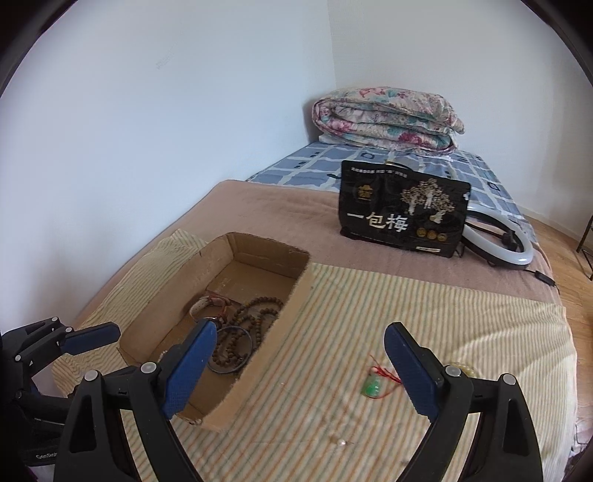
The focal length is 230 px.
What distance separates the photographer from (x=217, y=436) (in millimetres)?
187

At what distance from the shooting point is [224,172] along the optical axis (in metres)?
0.686

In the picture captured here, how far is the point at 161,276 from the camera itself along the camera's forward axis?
15.09 inches

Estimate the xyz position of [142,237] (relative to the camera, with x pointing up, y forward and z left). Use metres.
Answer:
(0.053, 0.483, 0.398)

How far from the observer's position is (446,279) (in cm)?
32.9

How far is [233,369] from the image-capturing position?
0.240 m

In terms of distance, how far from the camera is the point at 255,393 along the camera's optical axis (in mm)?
229

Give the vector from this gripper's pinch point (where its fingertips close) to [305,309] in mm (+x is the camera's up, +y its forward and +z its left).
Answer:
(-36, 188, -8)

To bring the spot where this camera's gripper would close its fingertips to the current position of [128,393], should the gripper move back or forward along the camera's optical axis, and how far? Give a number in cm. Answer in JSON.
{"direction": "back", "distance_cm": 7.7}

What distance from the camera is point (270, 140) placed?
83.7 centimetres

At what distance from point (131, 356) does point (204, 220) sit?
0.386 meters

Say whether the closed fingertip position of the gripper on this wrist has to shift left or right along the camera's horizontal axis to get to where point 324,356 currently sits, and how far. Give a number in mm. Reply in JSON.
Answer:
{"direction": "right", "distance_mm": 31}

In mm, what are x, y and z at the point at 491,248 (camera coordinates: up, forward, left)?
(18, 322, -370)

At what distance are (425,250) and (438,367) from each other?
0.357m

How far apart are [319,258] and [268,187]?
1.092 ft

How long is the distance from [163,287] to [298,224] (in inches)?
11.99

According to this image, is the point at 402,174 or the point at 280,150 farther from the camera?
the point at 280,150

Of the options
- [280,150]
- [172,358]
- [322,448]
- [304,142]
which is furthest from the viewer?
[304,142]

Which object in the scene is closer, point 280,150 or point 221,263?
point 221,263

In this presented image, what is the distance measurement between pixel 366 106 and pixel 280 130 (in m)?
0.423

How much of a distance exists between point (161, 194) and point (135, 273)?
0.731 ft

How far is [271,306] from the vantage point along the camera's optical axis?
317 mm

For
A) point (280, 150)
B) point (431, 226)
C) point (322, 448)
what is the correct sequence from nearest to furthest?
point (322, 448) → point (431, 226) → point (280, 150)

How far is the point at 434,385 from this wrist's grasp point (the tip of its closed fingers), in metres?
0.084

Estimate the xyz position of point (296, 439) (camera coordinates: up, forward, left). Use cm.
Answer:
(-19.1, 18.5, 0.2)

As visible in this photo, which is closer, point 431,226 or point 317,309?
point 317,309

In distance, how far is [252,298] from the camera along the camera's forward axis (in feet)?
1.088
